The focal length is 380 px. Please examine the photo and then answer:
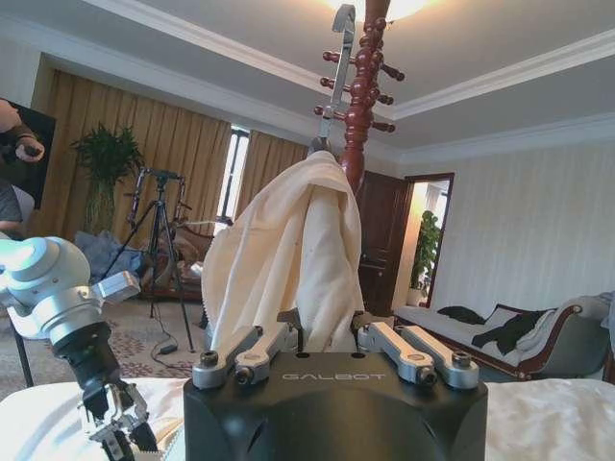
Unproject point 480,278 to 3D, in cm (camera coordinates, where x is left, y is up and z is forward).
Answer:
(-196.9, -48.6, 416.3)

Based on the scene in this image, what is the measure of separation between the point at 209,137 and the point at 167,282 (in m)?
2.207

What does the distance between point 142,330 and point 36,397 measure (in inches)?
97.90

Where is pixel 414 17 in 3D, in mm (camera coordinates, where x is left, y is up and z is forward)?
(-789, 1545, 2652)

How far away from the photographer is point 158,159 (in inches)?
187.83

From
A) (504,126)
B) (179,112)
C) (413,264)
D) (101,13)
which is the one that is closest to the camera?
(101,13)

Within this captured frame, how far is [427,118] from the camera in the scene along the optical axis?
13.689ft

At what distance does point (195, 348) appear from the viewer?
2783mm

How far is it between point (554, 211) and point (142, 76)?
4.463m

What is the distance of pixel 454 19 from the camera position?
259.1 centimetres

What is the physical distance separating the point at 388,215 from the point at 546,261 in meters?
2.285

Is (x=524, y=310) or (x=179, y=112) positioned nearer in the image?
(x=524, y=310)

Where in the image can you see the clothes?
[289,250]

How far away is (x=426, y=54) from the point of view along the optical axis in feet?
10.210

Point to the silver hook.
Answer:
[346, 45]

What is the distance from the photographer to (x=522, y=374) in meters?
2.827

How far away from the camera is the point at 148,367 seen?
2.295 m

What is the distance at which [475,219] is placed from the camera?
14.404 ft

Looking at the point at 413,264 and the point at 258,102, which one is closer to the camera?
the point at 258,102
